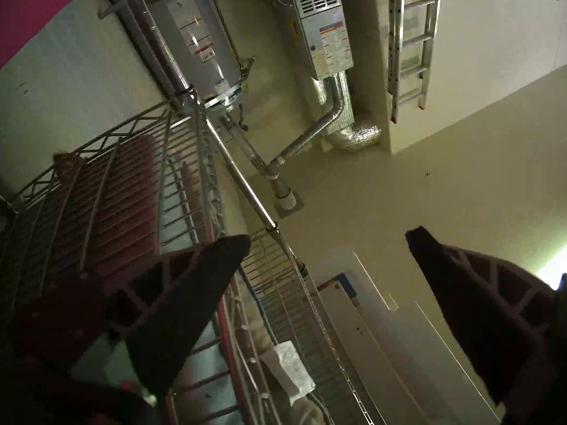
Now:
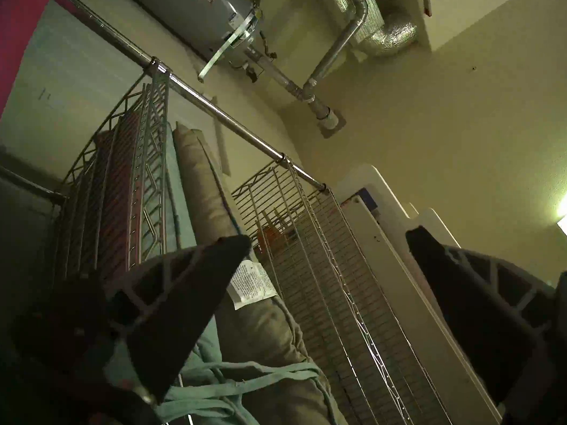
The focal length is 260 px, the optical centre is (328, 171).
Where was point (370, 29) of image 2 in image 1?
[341, 124]
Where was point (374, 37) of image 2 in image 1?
[343, 132]
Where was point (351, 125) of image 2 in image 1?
[308, 209]
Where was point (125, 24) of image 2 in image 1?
[114, 54]
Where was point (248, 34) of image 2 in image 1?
[229, 102]
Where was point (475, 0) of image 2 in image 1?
[434, 116]
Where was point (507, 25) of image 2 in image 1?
[458, 140]
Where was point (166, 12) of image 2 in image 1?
[156, 58]
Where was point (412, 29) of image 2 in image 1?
[377, 131]
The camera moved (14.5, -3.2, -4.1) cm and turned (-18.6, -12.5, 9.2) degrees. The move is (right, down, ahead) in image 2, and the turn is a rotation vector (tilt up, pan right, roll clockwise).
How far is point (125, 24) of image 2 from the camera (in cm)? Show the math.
Match in image 1: (114, 54)
Lens distortion: too large to triangulate
Depth ≈ 138.4 cm
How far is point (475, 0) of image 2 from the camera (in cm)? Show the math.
Match in image 1: (434, 116)
Lens distortion: too large to triangulate
Depth ≈ 223.5 cm
